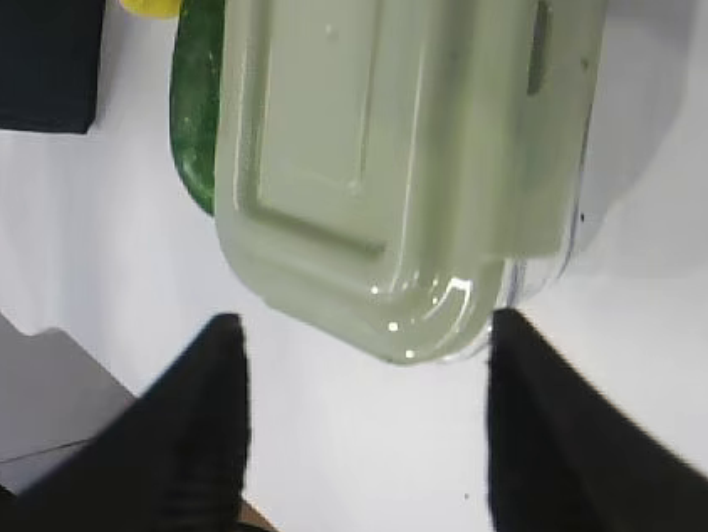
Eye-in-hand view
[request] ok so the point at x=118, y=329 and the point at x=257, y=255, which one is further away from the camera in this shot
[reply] The point at x=118, y=329
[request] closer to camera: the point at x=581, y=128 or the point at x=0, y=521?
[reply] The point at x=0, y=521
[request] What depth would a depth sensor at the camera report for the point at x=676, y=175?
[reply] 19.8 centimetres
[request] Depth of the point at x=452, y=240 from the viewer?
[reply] 18.3 centimetres
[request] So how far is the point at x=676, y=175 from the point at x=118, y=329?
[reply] 31.2 centimetres
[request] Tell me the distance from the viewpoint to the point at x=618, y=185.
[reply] 21.1 centimetres
